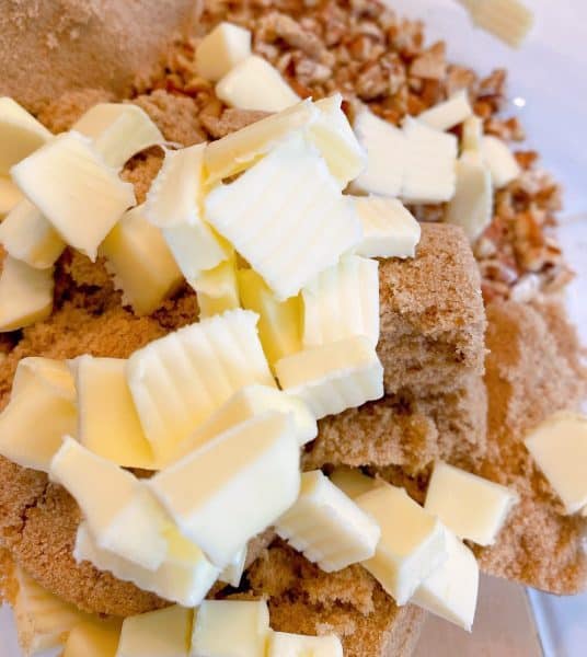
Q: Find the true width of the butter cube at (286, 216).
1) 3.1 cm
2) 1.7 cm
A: 2) 1.7 cm
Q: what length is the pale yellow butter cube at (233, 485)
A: 1.9 cm.
